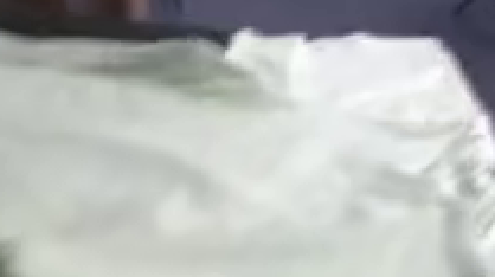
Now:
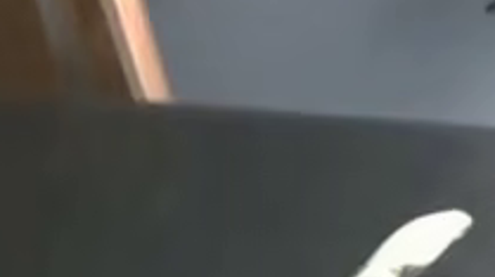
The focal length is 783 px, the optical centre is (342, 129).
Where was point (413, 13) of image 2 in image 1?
hidden
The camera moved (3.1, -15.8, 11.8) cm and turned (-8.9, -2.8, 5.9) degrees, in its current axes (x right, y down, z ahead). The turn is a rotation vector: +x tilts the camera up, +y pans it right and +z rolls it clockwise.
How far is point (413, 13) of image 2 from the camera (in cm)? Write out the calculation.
Same point in image 1: hidden, so can't triangulate
Depth by eye ≈ 238.7 cm
